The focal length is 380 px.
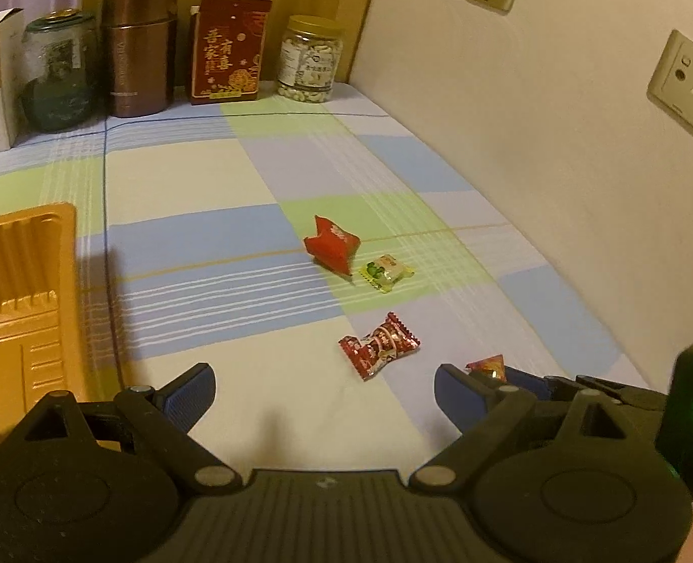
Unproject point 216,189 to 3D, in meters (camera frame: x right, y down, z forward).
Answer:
(-0.133, -0.095, 0.367)

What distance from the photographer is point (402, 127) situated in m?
0.594

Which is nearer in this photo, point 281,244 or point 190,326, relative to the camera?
point 190,326

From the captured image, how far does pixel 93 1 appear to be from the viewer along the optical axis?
34.0 cm

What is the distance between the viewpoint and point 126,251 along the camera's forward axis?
0.930 feet

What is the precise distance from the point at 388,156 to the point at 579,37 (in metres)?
0.315

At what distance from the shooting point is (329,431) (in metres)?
0.228

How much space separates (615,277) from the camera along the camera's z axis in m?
0.360

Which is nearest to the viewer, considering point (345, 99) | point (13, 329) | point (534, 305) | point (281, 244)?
point (13, 329)

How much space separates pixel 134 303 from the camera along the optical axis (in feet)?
0.829

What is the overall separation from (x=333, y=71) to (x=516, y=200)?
0.359 metres

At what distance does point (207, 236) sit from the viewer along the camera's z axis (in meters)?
0.320

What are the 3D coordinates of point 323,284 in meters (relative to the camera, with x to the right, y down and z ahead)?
(-0.019, 0.002, 0.315)

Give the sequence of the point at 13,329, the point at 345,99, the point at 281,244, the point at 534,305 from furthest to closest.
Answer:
the point at 345,99
the point at 534,305
the point at 281,244
the point at 13,329

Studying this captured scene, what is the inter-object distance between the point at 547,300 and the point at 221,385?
0.341 metres

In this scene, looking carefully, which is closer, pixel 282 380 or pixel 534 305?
pixel 282 380

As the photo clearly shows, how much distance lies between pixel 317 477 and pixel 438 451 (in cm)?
20.4

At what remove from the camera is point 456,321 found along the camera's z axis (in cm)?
32.3

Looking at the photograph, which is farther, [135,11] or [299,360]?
[135,11]

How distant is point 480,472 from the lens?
2.50 inches

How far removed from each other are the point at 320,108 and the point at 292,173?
0.217m

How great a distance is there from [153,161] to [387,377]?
1.128ft

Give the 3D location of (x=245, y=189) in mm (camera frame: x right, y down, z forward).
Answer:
(-105, -97, 379)
